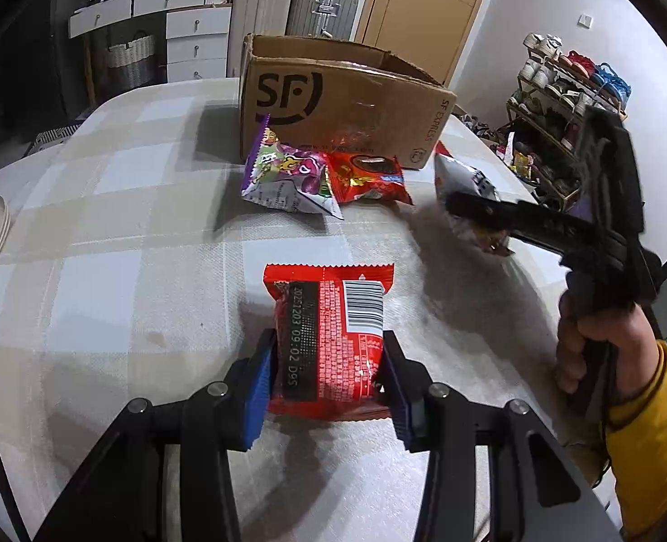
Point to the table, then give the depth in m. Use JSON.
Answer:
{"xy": [134, 234], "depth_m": 0.158}

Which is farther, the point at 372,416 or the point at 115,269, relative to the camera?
the point at 115,269

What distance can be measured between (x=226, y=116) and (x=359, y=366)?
0.314m

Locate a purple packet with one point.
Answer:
[287, 176]

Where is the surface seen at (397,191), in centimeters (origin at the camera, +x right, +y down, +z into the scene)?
(5.3, -6.7, 22.2)

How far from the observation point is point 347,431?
125 mm

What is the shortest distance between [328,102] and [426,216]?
0.424 feet

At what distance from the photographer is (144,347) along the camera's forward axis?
0.121m

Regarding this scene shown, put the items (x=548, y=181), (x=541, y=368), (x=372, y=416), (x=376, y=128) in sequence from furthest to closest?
(x=548, y=181), (x=376, y=128), (x=541, y=368), (x=372, y=416)

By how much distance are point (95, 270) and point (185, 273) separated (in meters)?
0.071

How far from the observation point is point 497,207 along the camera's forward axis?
16.0 cm

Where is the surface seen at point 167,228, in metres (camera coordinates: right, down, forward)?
(-0.116, -0.029, 0.168)

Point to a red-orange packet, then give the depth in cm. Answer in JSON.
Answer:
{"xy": [369, 178], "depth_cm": 21.4}

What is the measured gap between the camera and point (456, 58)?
6.081 ft

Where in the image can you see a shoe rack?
(562, 111)

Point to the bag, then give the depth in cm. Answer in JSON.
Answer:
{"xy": [462, 176], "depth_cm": 18.2}

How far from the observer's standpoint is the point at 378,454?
4.72 inches

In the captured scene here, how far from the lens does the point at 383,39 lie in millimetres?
1601

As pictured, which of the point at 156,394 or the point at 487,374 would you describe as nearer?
the point at 156,394

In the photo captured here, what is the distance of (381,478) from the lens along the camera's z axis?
0.366ft

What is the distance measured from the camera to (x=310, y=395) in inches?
3.54

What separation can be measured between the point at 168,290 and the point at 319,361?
4.22 inches

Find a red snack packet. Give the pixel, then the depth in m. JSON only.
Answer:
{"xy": [329, 330], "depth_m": 0.099}
